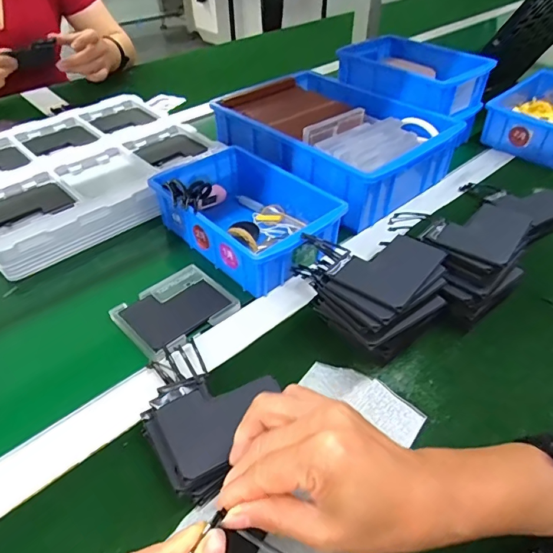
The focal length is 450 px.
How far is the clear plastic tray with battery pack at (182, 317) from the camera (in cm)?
44.4
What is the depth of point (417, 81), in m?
0.636
